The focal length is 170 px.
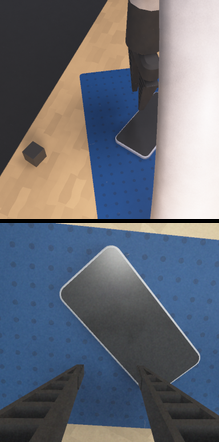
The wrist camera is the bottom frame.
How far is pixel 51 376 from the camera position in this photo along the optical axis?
0.639 ft

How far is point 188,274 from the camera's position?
6.48 inches

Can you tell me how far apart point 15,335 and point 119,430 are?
0.551 feet

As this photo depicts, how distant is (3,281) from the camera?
17.3cm

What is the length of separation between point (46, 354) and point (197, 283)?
0.178 metres

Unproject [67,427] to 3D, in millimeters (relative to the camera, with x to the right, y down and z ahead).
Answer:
(-52, 118, 210)

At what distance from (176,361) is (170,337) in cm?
2.9

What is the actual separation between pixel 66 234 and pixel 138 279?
8.0 centimetres

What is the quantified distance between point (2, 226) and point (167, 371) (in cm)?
21.8

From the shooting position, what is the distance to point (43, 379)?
0.644 ft

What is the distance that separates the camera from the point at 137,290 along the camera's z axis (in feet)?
0.531

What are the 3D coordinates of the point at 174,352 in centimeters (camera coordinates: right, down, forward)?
(7.0, 2.1, 17.5)

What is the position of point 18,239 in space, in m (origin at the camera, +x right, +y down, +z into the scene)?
(-0.086, -0.088, 0.163)

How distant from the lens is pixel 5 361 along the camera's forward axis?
19.2 cm

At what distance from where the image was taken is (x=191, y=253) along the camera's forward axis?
0.160 meters

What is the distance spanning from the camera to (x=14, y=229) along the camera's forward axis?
0.530 feet

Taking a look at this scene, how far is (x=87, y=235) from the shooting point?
160 mm
